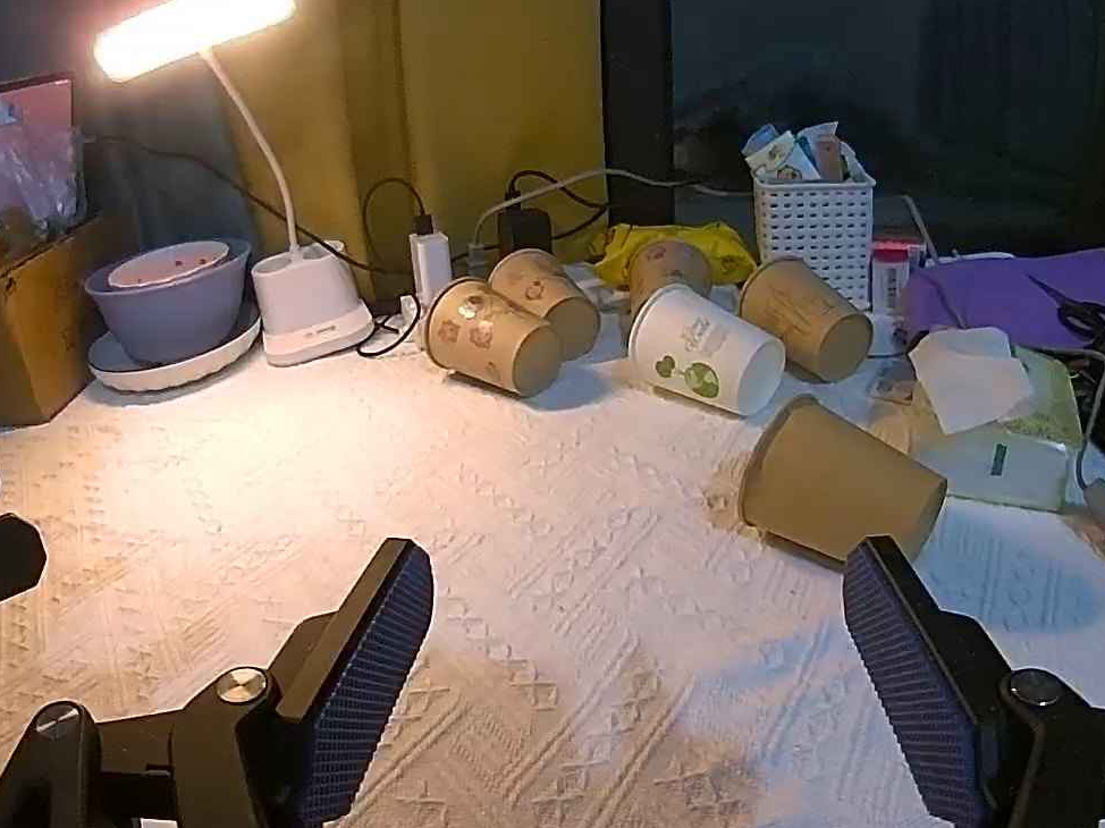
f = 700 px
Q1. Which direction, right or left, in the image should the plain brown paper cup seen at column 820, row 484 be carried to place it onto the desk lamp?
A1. Left.

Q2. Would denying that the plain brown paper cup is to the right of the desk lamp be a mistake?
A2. Yes.

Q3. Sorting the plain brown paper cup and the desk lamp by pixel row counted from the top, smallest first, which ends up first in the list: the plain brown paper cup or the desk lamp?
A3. The desk lamp.

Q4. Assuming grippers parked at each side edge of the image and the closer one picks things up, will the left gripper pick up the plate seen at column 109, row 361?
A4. Yes.

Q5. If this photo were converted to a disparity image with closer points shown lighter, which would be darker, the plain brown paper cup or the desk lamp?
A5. The desk lamp.

